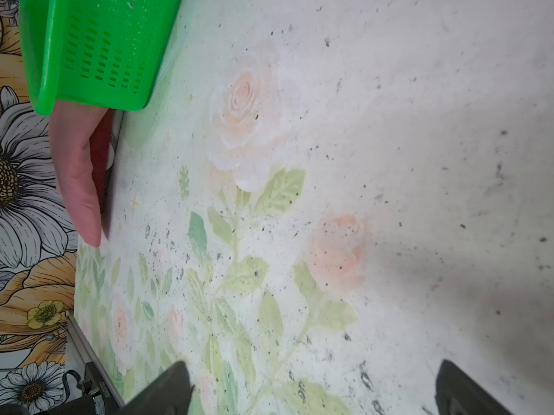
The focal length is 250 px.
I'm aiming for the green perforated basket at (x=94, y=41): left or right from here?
It's left for the green perforated basket at (x=94, y=41).
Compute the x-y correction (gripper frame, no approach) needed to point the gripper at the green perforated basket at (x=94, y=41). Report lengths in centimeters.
Shift 21.1 centimeters to the left and 13.4 centimeters up.
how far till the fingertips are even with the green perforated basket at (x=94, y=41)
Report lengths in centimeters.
Roughly 24.1 centimeters.
